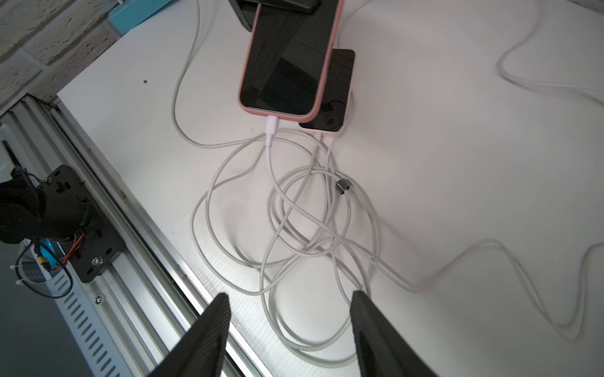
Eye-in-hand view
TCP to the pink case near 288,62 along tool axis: 13.3 cm
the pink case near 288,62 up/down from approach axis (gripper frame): up by 9.4 cm
